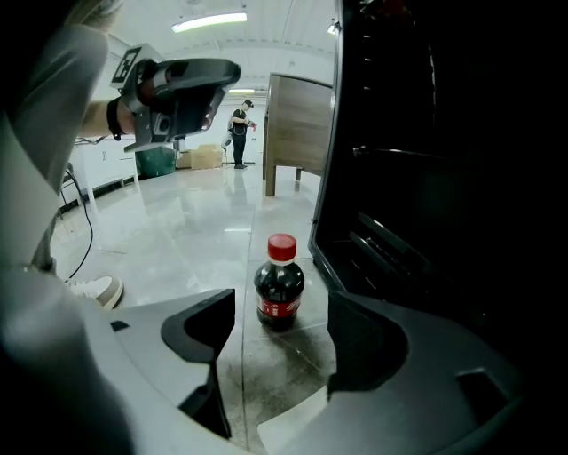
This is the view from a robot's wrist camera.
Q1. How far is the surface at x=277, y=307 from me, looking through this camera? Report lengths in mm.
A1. 141 mm.

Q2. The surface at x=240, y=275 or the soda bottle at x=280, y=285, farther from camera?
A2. The surface at x=240, y=275.

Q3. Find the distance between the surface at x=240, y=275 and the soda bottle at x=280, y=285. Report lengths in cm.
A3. 18.1 cm.

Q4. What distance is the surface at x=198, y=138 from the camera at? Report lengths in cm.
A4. 434.5 cm.

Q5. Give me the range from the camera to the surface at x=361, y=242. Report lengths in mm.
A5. 220 mm.

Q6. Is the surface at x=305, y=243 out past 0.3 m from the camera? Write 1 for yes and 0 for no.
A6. 1

